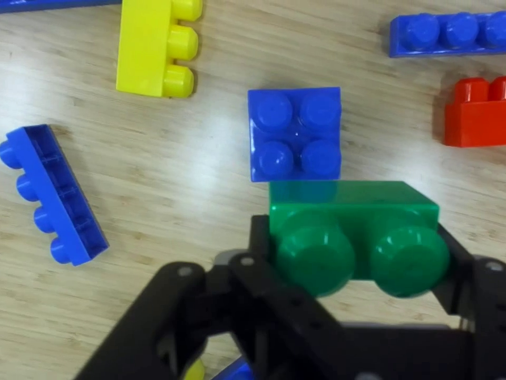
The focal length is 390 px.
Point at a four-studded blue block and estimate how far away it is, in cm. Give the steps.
Position in the image: (31, 152)
Edge pixels: (18, 128), (85, 262)
Apparent size = √((85 − 18)² + (262 − 128)²) = 150 px
Real size ≈ 12.5 cm
Depth = focal length × real size / apparent size = 390 × 12.5 / 150 = 32.5 cm
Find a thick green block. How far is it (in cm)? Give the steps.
Position in the image: (354, 227)
Edge pixels: (272, 239), (441, 239)
Apparent size = 441 − 272 = 169 px
Real size ≈ 5.9 cm
Depth = focal length × real size / apparent size = 390 × 5.9 / 169 = 13.6 cm
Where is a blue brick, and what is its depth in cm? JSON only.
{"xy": [464, 33], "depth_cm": 30.7}
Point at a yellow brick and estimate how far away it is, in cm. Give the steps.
Position in the image: (157, 41)
Edge pixels: (119, 43), (197, 49)
Apparent size = √((197 − 119)² + (49 − 43)²) = 78 px
Real size ≈ 6.1 cm
Depth = focal length × real size / apparent size = 390 × 6.1 / 78 = 30.5 cm
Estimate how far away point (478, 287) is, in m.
0.106
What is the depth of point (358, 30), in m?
0.343
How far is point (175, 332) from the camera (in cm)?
9.5
